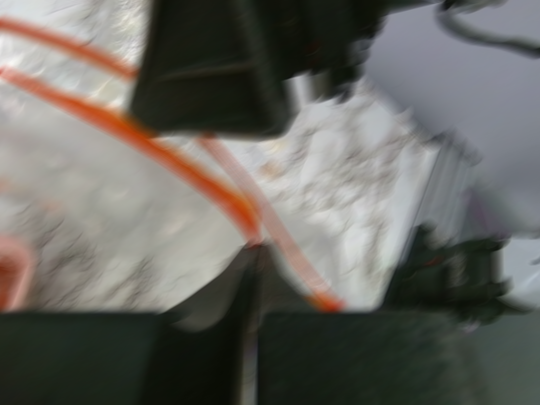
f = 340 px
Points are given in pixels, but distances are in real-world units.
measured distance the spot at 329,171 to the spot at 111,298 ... 12.2 inches
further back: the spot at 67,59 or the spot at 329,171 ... the spot at 329,171
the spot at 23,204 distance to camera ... 12.2 inches
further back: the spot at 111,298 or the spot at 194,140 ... the spot at 194,140
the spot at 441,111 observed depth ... 23.3 inches
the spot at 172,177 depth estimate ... 14.9 inches
